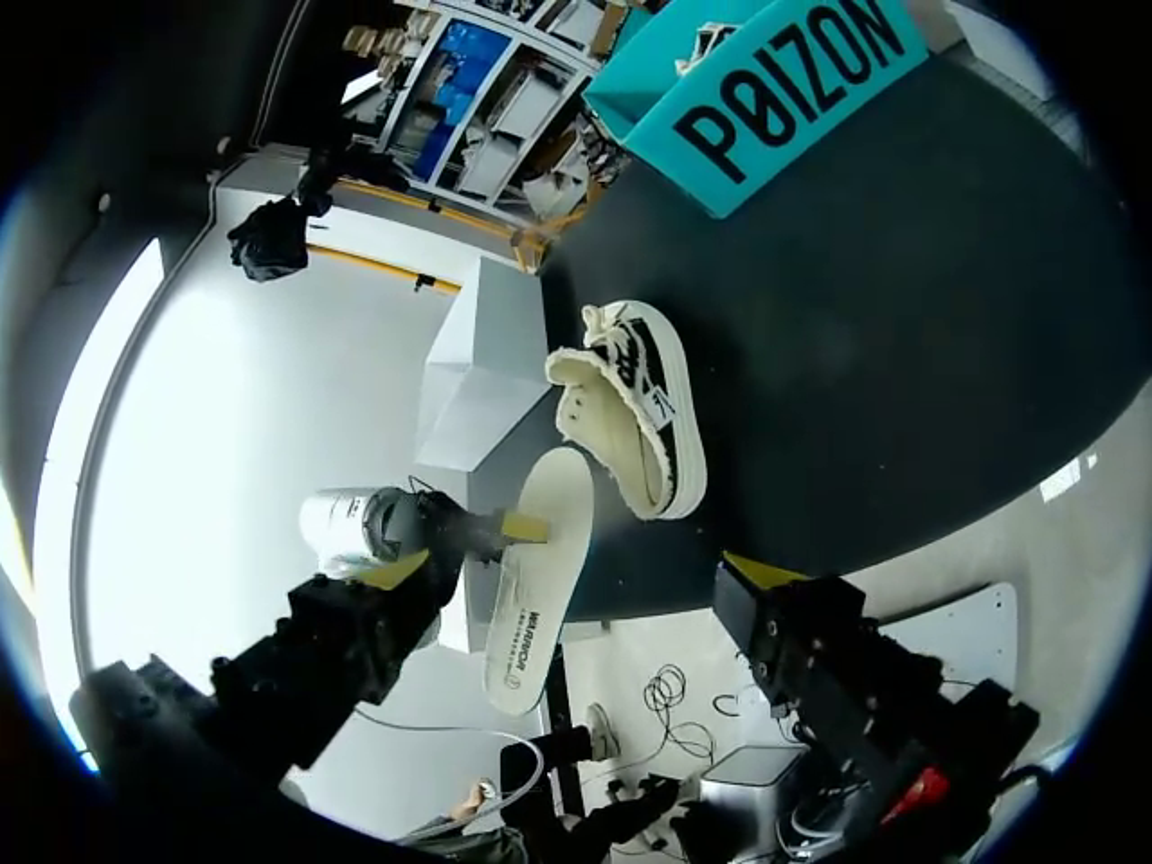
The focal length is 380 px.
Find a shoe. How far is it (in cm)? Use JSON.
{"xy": [625, 382], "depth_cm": 32.1}
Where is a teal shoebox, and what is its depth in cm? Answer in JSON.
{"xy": [722, 126], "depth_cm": 25.6}
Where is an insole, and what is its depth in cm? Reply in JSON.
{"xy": [537, 571], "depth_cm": 29.8}
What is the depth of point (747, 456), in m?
0.31
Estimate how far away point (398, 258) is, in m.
2.15
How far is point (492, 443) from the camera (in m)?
0.76
